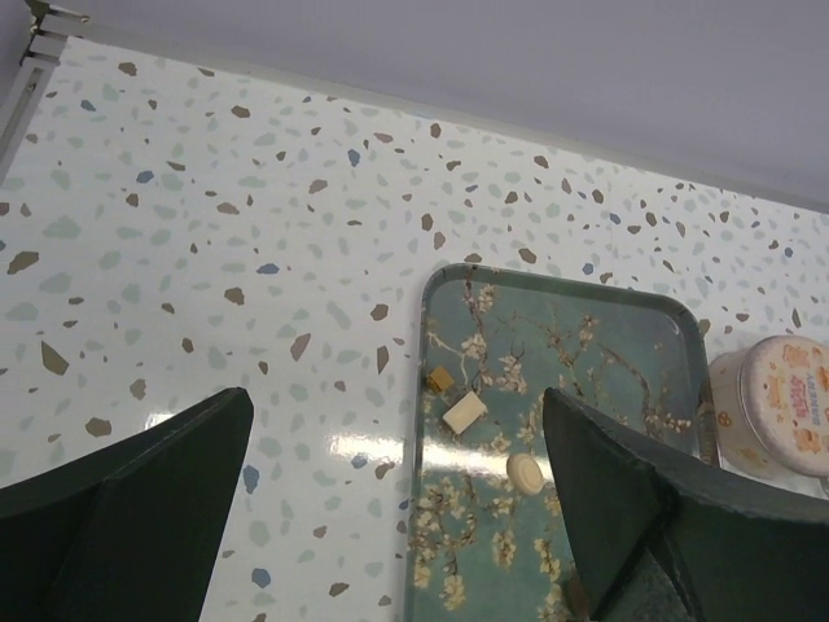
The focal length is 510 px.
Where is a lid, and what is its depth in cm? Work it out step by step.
Position in the image: (784, 372)
Edges: (784, 337), (784, 464)
Size in the image = 464 - 337 = 127 px
Physical size: about 12.1 cm
Depth = focal length * physical size / size in the image = 510 * 12.1 / 127 = 48.6 cm
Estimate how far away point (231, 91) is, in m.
0.522
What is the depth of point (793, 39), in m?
0.476
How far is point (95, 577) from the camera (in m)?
0.076
